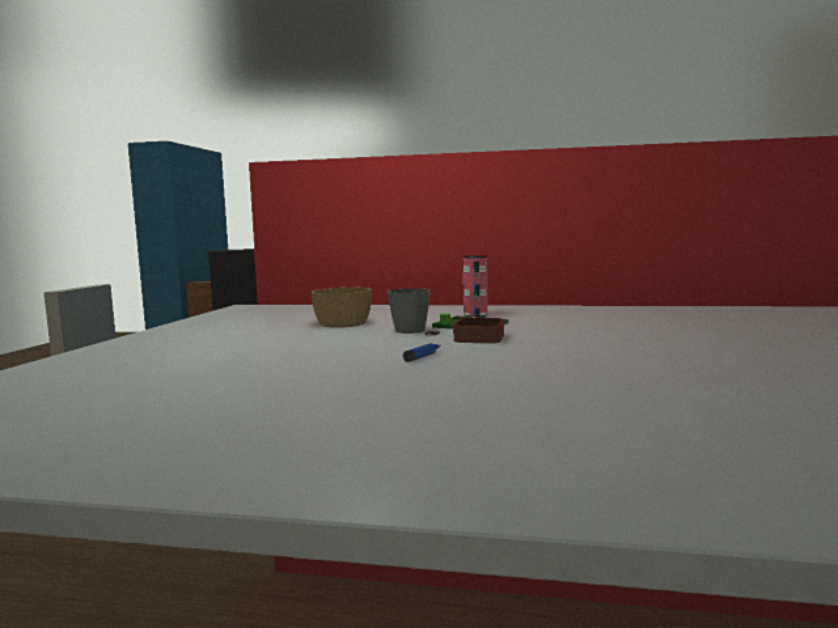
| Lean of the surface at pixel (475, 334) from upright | 1 degree |
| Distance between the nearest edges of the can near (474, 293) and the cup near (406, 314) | 0.15 m |
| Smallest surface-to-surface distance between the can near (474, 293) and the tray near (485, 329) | 0.17 m |
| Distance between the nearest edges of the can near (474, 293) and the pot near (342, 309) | 0.20 m |
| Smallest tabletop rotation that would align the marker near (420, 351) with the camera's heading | 35 degrees |
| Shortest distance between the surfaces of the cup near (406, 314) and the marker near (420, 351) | 0.16 m |
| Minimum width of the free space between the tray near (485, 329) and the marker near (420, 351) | 0.07 m |
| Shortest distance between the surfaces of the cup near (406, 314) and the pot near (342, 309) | 0.07 m |
